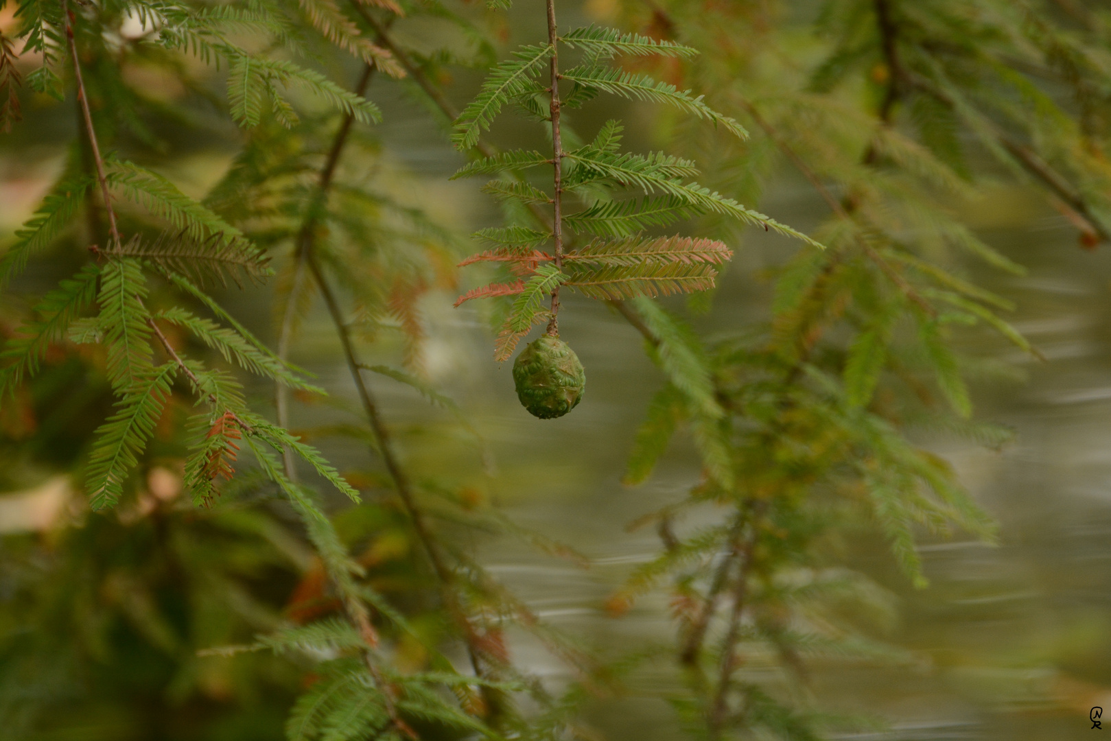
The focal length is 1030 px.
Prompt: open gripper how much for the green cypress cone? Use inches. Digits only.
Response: 1

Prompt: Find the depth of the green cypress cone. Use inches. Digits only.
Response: 13

